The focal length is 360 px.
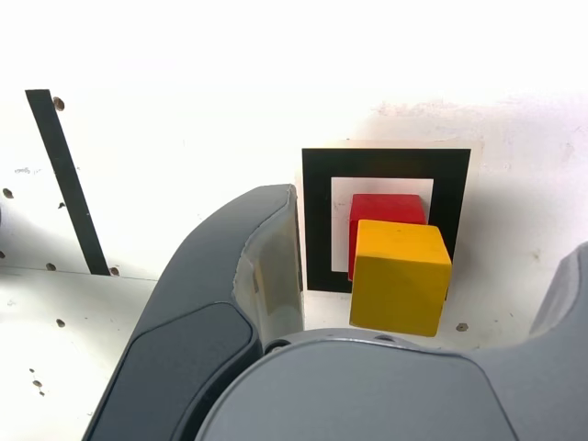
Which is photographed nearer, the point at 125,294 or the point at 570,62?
the point at 570,62

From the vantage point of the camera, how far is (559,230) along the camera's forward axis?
0.212 metres

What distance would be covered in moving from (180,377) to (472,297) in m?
0.232

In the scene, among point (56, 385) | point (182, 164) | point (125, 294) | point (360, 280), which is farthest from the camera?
point (56, 385)

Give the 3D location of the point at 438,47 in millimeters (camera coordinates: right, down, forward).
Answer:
(77, -90, 185)

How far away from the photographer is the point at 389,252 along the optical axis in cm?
15.9

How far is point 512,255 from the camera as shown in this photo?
22.5cm

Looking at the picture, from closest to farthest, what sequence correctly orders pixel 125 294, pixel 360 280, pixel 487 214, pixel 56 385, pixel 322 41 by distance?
pixel 360 280, pixel 322 41, pixel 487 214, pixel 125 294, pixel 56 385

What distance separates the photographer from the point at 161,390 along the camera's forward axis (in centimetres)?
6.0

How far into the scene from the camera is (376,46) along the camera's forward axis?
7.49 inches

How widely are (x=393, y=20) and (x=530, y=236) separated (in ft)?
0.493

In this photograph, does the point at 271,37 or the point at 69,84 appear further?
the point at 69,84

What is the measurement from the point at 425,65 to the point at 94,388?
429 millimetres

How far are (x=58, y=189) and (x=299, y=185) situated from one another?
0.190 metres

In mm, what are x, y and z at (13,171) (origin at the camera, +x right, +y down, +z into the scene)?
(-216, -39, 276)

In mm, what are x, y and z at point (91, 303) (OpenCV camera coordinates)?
(-181, 75, 323)

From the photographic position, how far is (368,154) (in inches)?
8.50

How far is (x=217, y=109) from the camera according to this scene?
0.222m

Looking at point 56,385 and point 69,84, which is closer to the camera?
point 69,84

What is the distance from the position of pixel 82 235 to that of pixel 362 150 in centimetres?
23.2

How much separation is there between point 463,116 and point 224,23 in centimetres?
14.3

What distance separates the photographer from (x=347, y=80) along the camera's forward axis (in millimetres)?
200

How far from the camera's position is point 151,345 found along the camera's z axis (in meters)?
0.067
